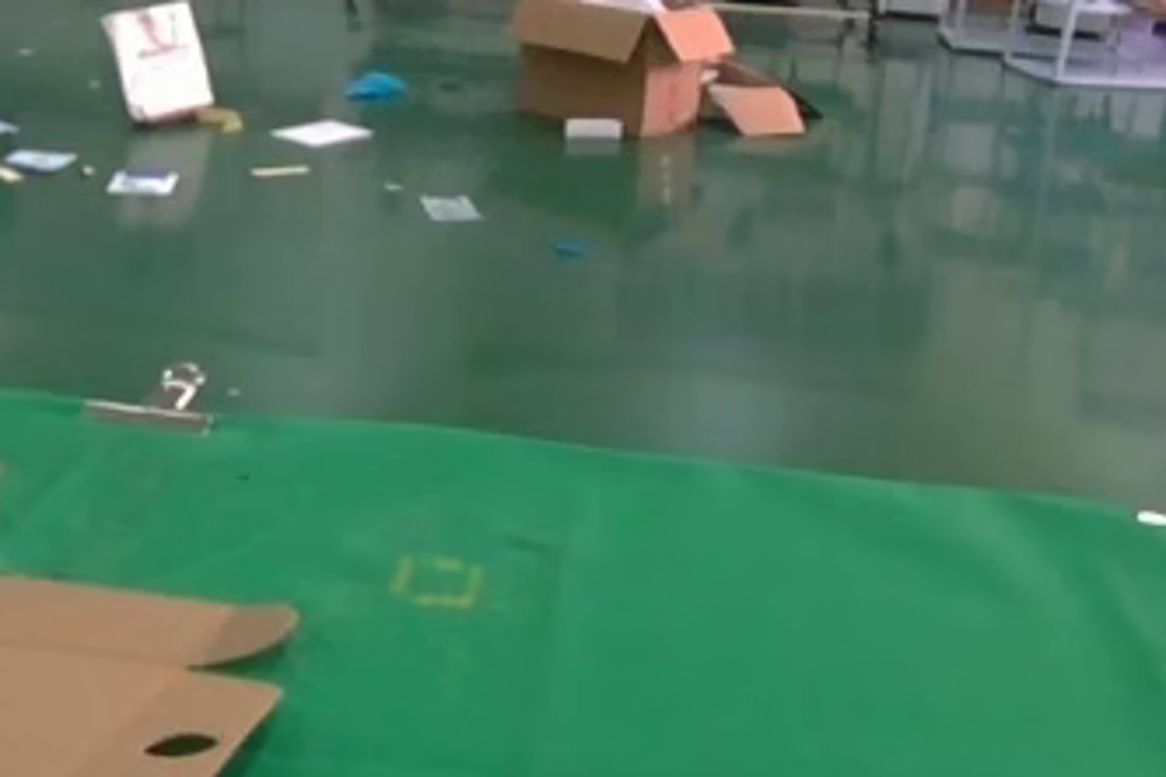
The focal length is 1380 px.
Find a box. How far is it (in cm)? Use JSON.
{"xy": [593, 61], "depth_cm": 429.5}
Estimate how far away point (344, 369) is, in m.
2.657
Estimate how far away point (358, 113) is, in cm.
443.2
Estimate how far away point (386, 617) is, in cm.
61.3
